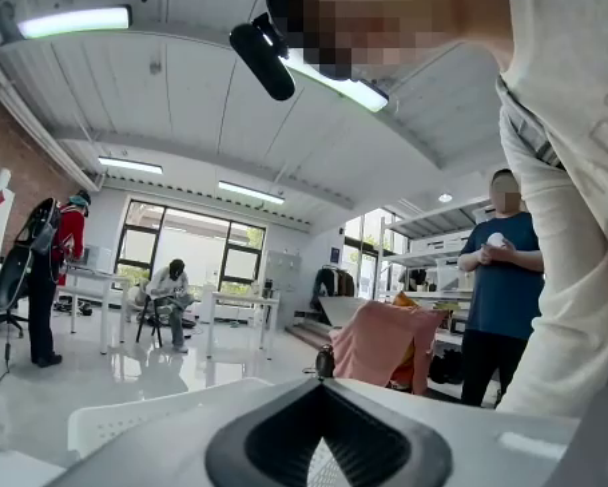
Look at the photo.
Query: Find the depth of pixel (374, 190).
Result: 142 inches
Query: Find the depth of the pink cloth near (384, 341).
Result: 39 inches
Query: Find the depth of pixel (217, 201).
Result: 191 inches
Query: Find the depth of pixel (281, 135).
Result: 104 inches
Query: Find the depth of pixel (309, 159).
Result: 122 inches
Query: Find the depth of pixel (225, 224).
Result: 202 inches
